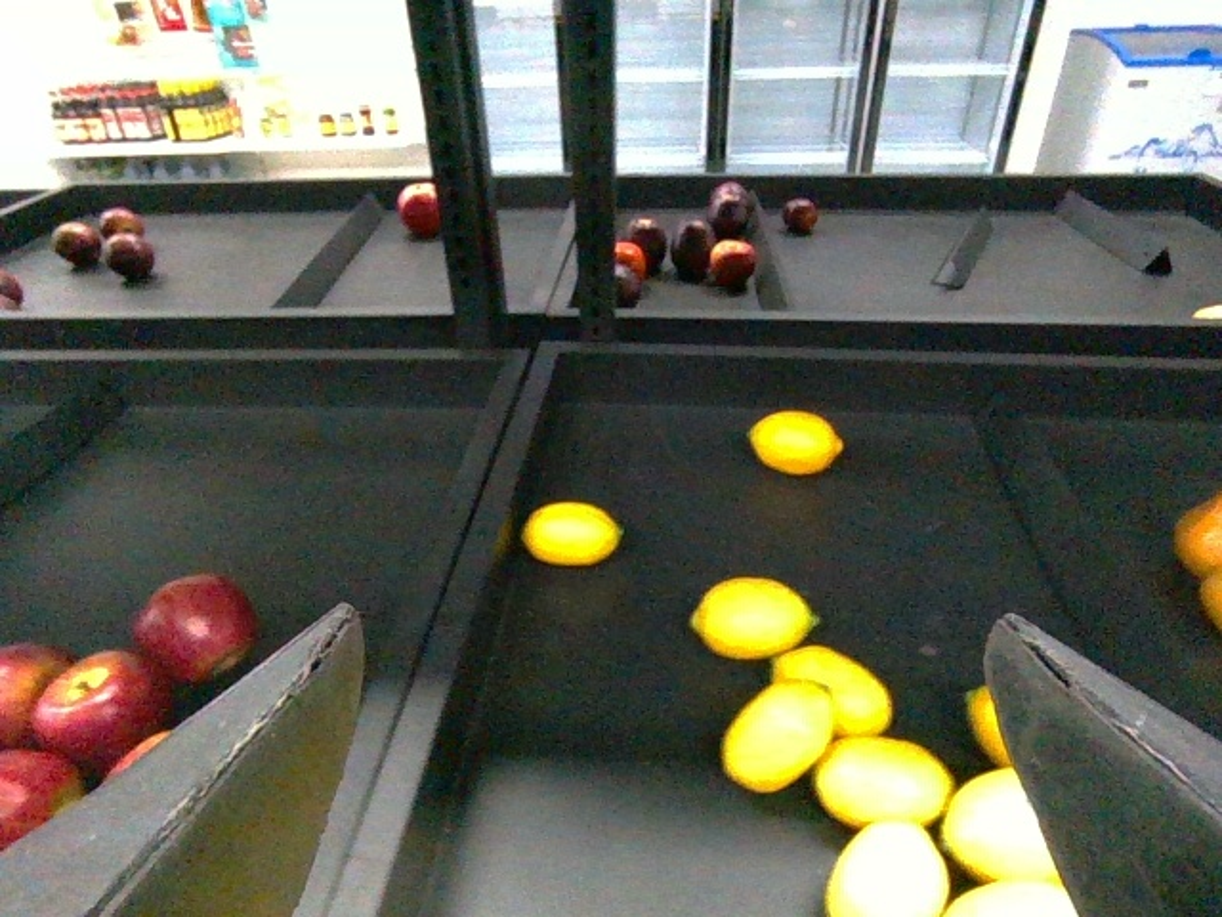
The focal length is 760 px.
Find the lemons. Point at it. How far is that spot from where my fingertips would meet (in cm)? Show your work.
Where the fingertips would meet: at (671, 638), depth ≈ 10.0 cm
Lemons: at (753, 618), depth ≈ 58.7 cm
Ahead = object depth - fingertip depth = 58.7 - 10.0 = 48.7 cm
Right of the fingertips ≈ 10.1 cm
Down from the fingertips ≈ 9.3 cm
Distance = sqrt(ahead^2 + right^2 + down^2) = sqrt(48.7^2 + 10.1^2 + 9.3^2) = 50.6 cm
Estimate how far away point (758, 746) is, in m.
0.492
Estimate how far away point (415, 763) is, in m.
0.445
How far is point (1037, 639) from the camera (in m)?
0.090
